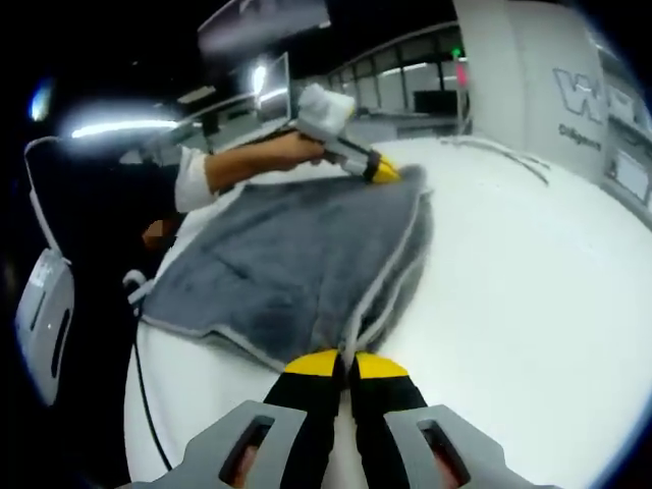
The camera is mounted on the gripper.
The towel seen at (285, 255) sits 0.21 metres from the camera.
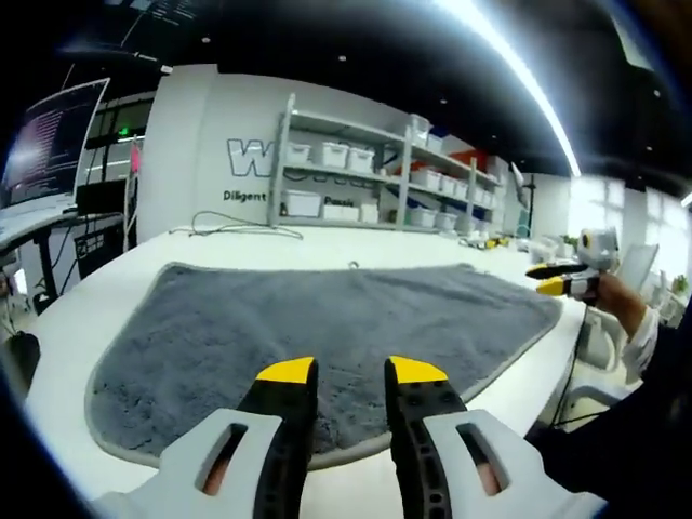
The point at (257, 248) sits 0.59 metres from the camera.
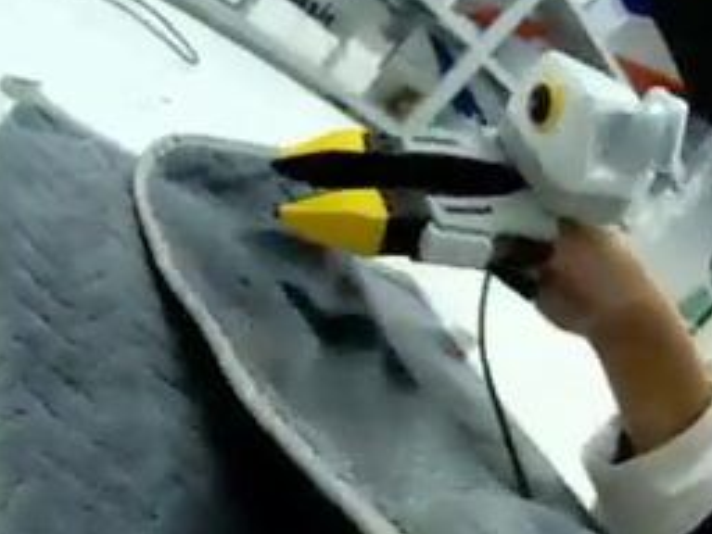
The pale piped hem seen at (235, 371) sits 0.19 metres from the camera.
